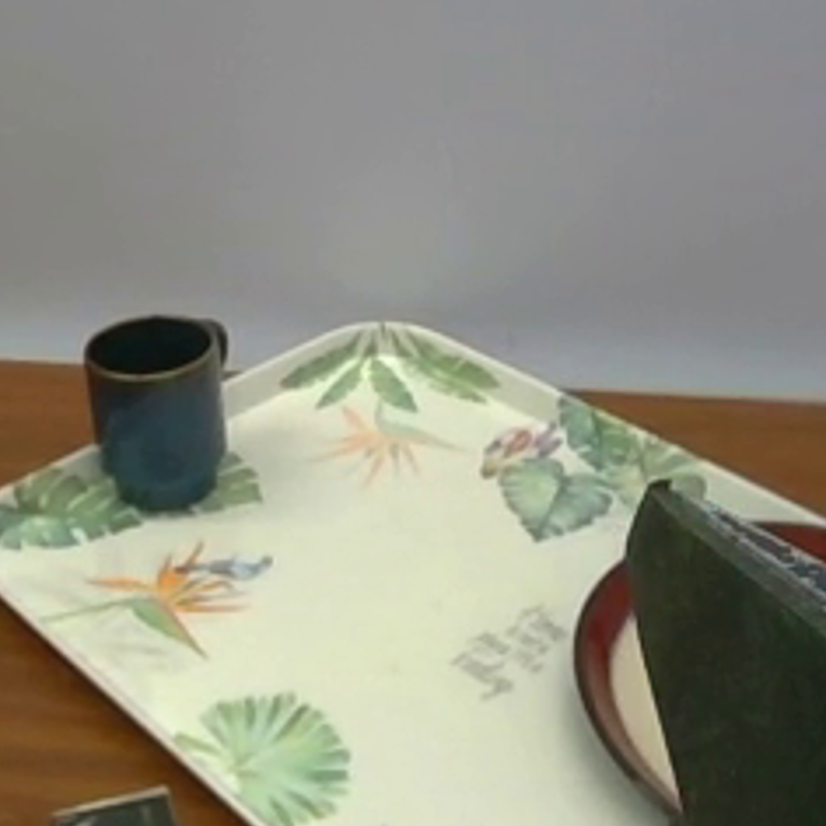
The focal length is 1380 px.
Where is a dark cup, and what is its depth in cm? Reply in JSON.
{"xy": [159, 365], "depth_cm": 68.1}
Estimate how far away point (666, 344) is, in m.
0.789
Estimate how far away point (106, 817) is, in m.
0.464
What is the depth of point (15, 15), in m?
0.747
